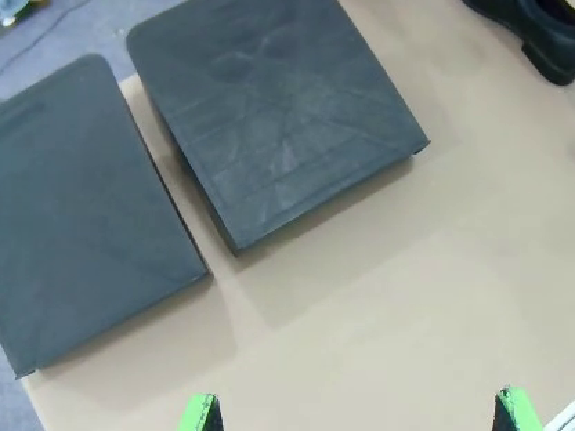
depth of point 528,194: 51.2 cm
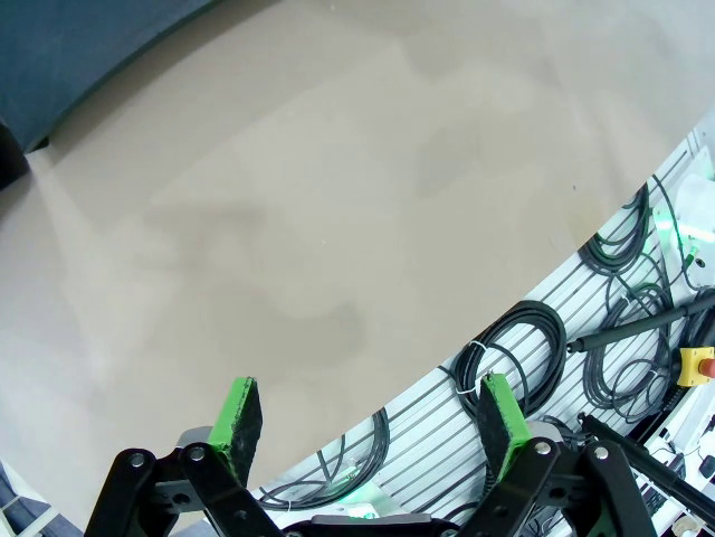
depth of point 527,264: 32.4 cm
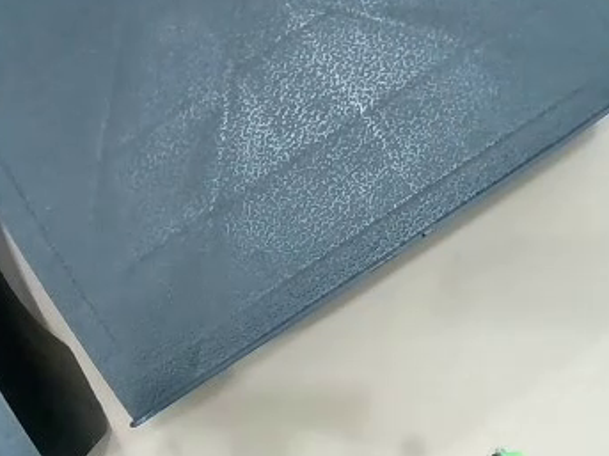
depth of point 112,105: 19.1 cm
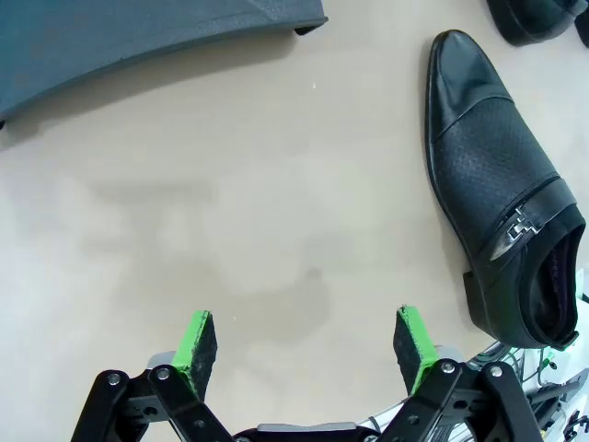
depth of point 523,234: 18.7 cm
